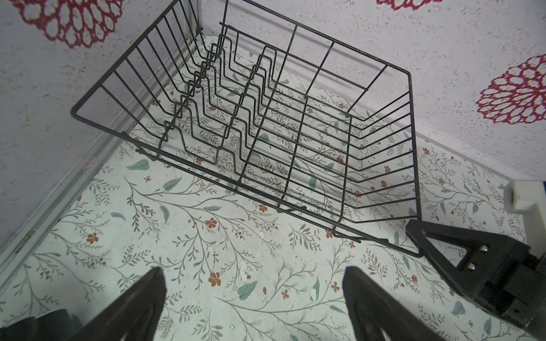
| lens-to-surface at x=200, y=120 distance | 37.6 cm |
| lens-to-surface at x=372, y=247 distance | 35.2 cm |
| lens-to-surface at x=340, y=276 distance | 32.0 cm |
